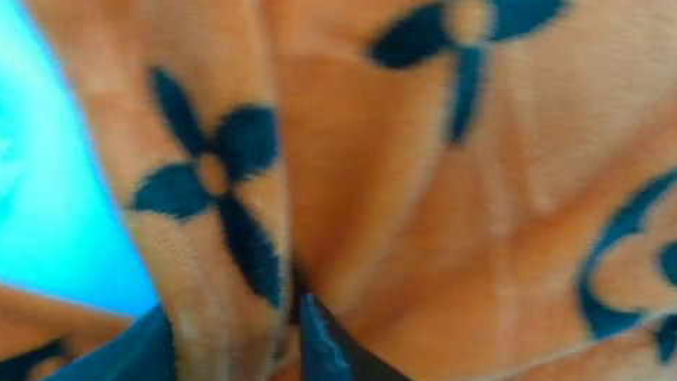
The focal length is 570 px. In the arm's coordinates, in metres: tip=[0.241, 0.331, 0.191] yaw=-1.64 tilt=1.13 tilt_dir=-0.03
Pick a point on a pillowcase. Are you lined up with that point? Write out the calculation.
Pillowcase: at (223, 254)
Going straight down, the gripper lands at: (245, 299)
Offset right in the image ≈ -0.005 m
Offset up in the image ≈ 0.011 m
Image right, in the arm's axes = (cos(yaw), sin(yaw)) = (cos(-1.64), sin(-1.64)) = (-0.069, -0.998)
Image up, in the arm's axes = (-sin(yaw), cos(yaw)) = (0.998, -0.069)
Move = offset right × image right + offset up × image up = -0.005 × (-0.069, -0.998) + 0.011 × (0.998, -0.069) = (0.011, 0.004) m
Target = tip + move = (0.241, 0.331) + (0.011, 0.004) = (0.252, 0.335) m
Distance to move = √(0.011² + 0.004²) = 0.012 m
Lined up (within 0.02 m)? 0.012 < 0.02, so yes
